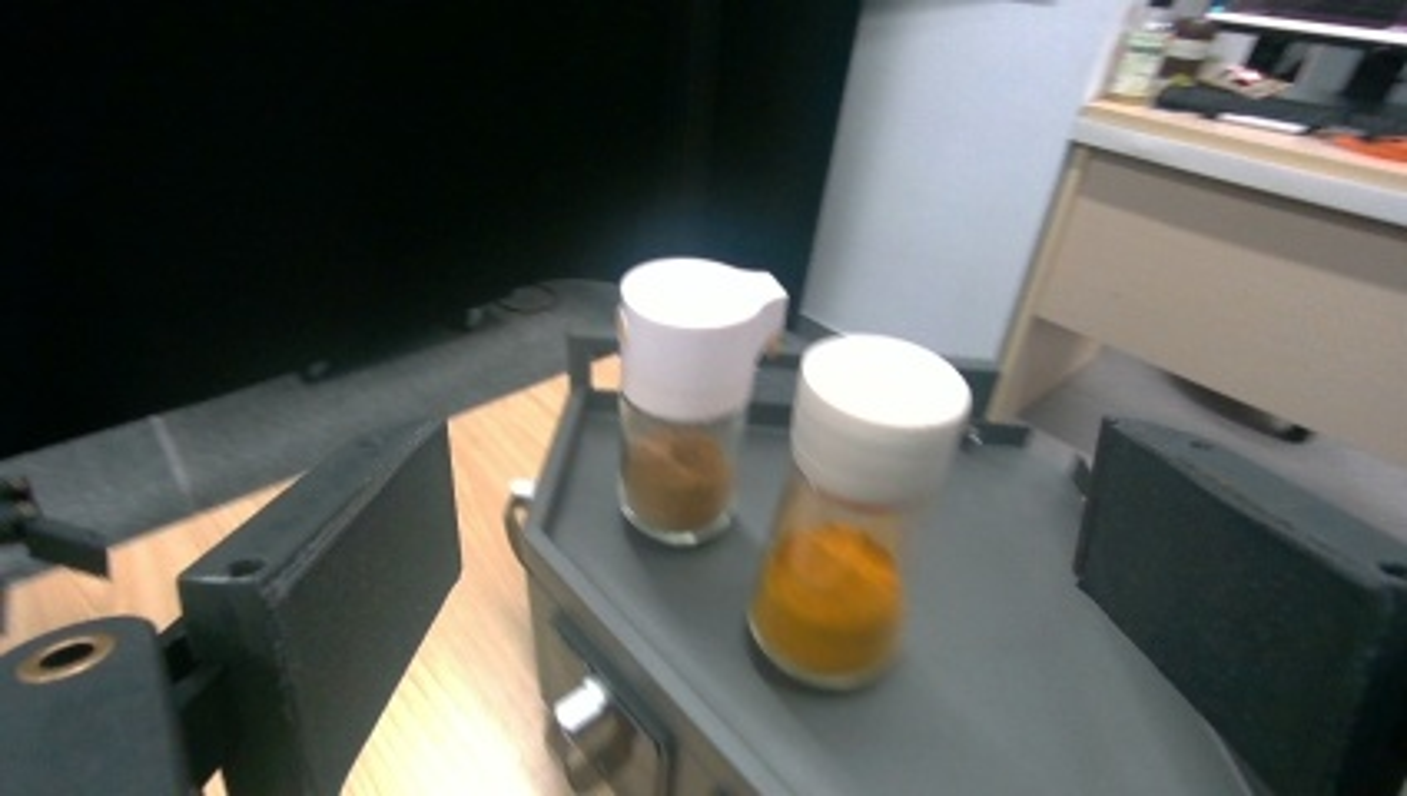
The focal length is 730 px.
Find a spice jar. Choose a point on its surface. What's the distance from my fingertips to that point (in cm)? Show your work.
Where the fingertips would meet: at (759, 441), depth ≈ 11.2 cm
Spice jar: at (881, 406), depth ≈ 23.1 cm
Ahead = object depth - fingertip depth = 23.1 - 11.2 = 11.9 cm
Right of the fingertips ≈ 4.8 cm
Down from the fingertips ≈ -0.4 cm
Distance = √(ahead² + right² + down²) = √(11.9² + 4.8² + (-0.4)²) = 12.8 cm
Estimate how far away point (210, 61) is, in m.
1.184
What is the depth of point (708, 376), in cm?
29.6
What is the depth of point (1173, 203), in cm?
125.5
